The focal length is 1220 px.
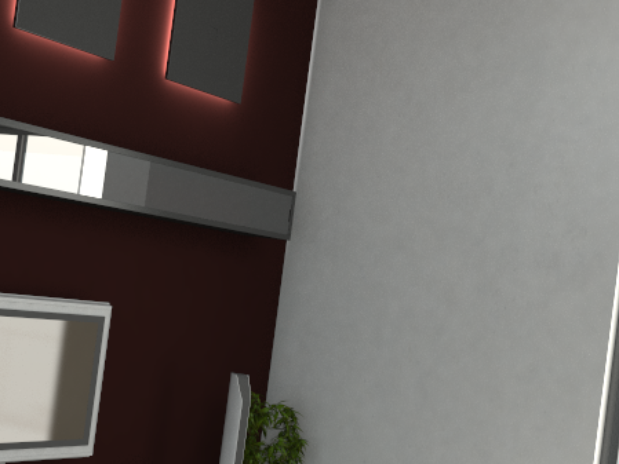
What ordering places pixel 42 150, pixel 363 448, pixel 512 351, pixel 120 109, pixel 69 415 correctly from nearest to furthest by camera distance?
pixel 42 150
pixel 69 415
pixel 120 109
pixel 512 351
pixel 363 448

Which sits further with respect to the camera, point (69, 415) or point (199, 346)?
point (199, 346)

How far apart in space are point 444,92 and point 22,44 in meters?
2.64

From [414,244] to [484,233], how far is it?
474 mm

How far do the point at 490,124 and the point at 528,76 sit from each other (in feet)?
1.19

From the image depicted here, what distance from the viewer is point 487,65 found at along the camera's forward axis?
7335mm

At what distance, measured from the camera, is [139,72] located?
264 inches

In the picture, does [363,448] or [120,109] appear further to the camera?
[363,448]

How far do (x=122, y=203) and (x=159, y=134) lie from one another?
77cm

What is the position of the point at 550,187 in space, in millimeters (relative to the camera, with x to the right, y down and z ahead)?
(1396, -255, 7022)

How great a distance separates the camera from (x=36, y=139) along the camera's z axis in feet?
18.8

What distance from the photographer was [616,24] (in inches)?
272

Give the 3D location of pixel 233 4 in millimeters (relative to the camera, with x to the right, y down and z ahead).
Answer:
(-439, -1327, 7249)

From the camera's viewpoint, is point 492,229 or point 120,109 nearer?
point 120,109

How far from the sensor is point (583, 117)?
6.96 metres

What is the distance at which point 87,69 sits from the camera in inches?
251

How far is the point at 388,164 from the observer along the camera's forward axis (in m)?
7.64

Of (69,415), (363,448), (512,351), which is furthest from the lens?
(363,448)

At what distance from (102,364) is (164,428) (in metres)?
0.91

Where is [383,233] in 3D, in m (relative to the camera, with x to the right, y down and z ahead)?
(0.46, 0.01, 7.59)

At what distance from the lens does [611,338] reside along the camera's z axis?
22.2 feet

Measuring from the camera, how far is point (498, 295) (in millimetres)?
7123

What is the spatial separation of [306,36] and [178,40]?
135cm
